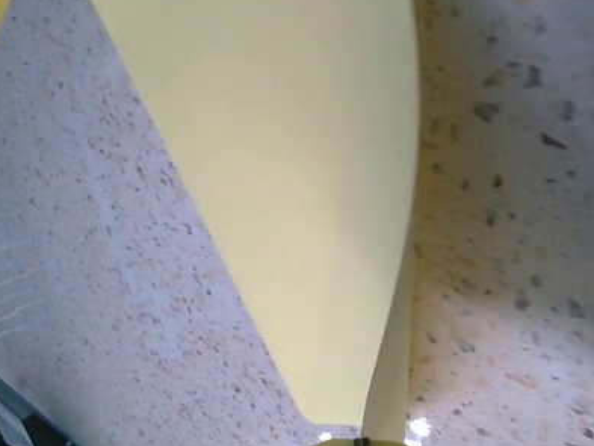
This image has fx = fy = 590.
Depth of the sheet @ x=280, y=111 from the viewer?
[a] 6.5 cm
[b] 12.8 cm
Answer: b
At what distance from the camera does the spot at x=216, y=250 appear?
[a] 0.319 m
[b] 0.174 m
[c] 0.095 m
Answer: b
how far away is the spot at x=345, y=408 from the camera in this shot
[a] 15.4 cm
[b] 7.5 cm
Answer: a
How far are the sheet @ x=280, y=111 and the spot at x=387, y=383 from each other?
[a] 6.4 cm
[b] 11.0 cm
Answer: a
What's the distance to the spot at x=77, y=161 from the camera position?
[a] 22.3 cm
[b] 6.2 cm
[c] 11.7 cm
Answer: a
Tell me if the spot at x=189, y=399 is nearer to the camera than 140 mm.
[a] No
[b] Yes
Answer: a
